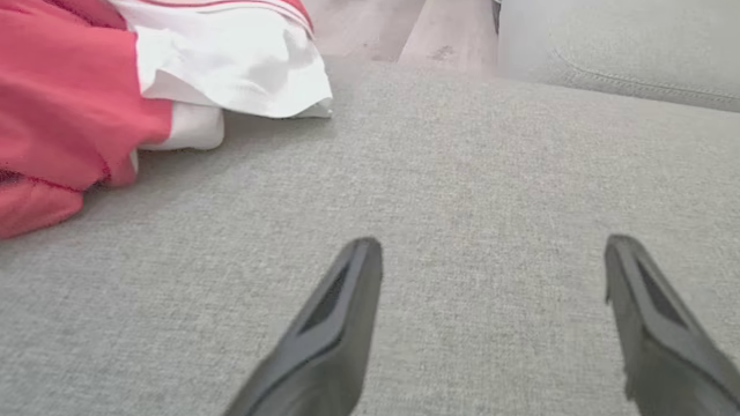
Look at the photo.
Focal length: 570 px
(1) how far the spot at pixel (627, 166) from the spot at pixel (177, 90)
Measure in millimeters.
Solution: about 231 mm
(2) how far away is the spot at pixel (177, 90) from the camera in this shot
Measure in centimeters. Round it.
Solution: about 28 cm
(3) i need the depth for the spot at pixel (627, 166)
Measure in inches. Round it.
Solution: about 12 in
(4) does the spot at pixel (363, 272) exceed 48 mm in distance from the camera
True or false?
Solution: true
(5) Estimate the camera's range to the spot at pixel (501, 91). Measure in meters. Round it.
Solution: about 0.40 m
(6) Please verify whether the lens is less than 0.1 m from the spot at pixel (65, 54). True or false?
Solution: false
